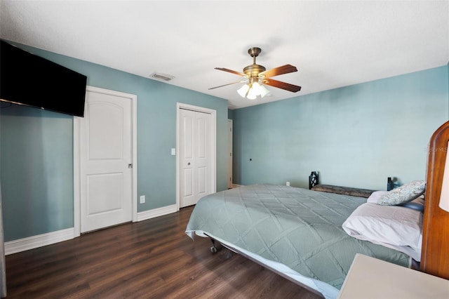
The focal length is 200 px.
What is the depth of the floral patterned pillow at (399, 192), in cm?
155.6
